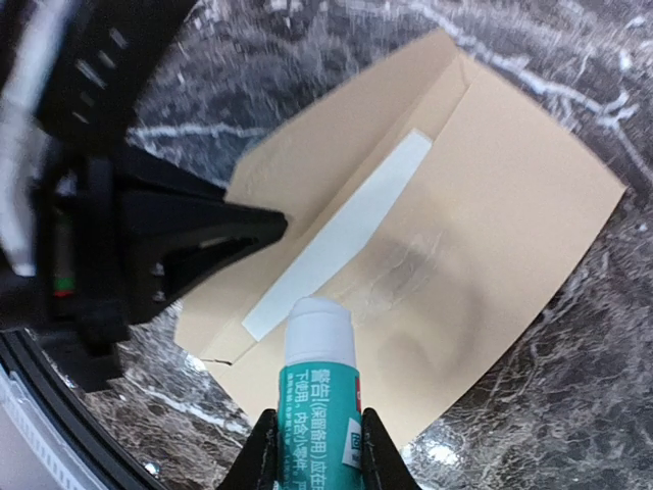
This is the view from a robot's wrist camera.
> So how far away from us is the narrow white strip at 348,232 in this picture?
Roughly 16.4 cm.
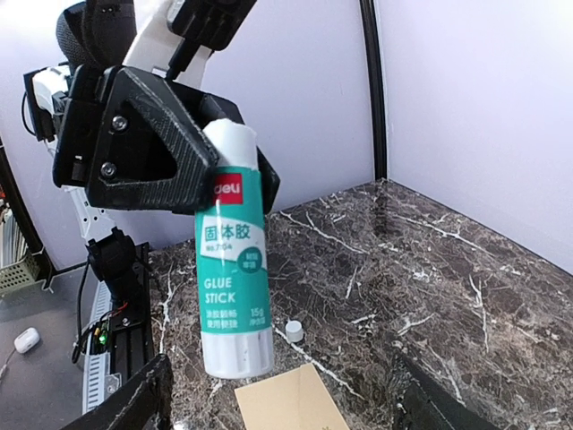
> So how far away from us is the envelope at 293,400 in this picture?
Roughly 32.9 cm.
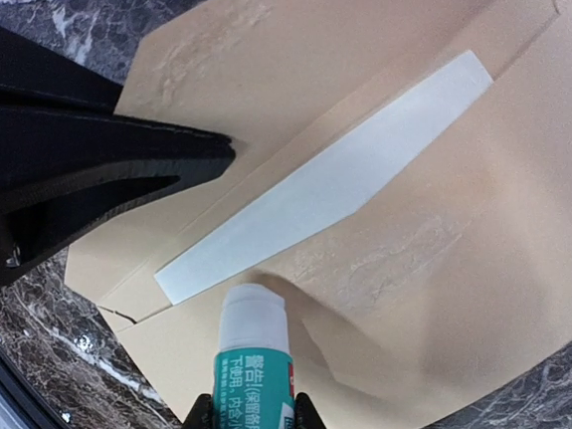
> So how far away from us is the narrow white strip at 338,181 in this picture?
Roughly 9.8 cm.
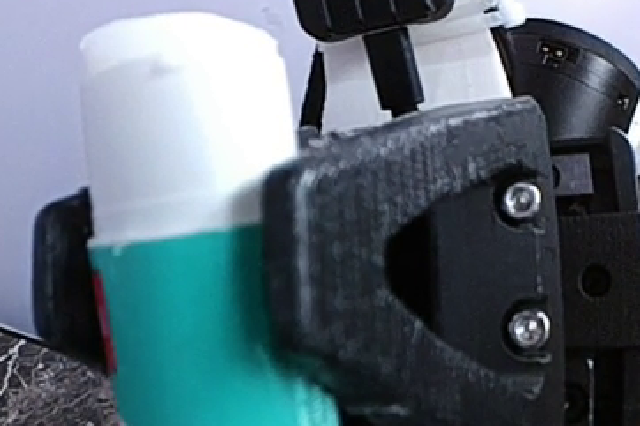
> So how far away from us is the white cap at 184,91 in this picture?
Roughly 5.0 cm.
